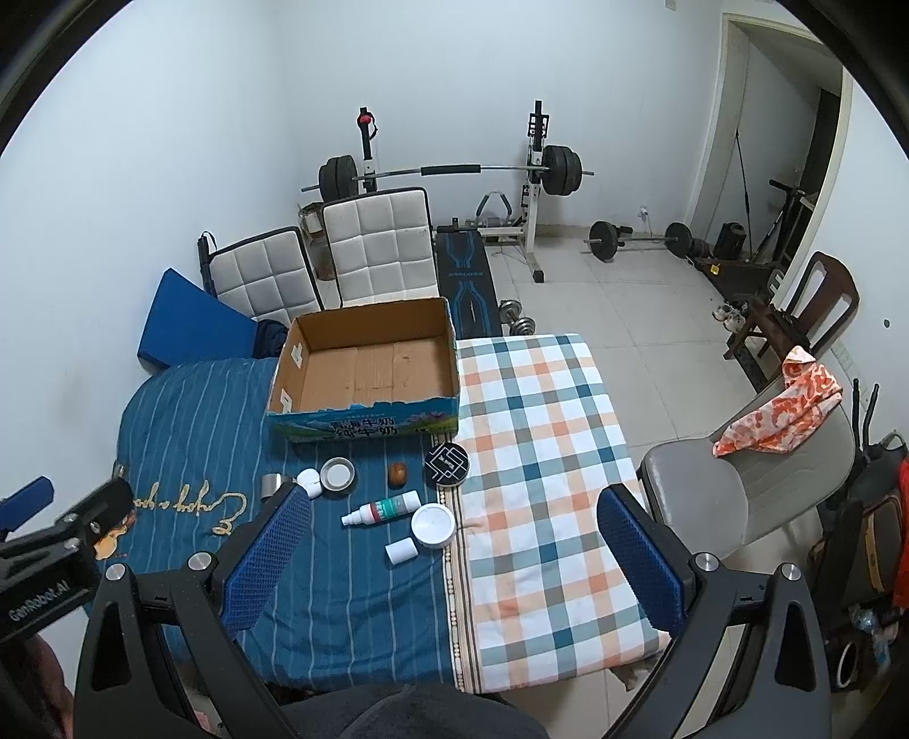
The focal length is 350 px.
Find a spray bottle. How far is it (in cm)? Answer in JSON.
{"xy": [381, 510], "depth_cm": 50.9}
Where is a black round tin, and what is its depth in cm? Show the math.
Location: (447, 465)
Endpoints: (441, 444), (455, 487)
Apparent span = sqrt((455 - 441)^2 + (487 - 444)^2) = 45 px
Physical span ≈ 7.6 cm
Distance = focal length * physical span / apparent span = 350 * 7.6 / 45 = 59.1 cm
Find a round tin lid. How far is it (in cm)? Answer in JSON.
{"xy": [337, 475], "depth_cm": 55.5}
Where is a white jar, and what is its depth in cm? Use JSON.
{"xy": [432, 524], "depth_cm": 49.0}
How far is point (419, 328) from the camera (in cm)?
73.6
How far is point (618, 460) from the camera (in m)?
0.565
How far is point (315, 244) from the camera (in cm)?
196.8
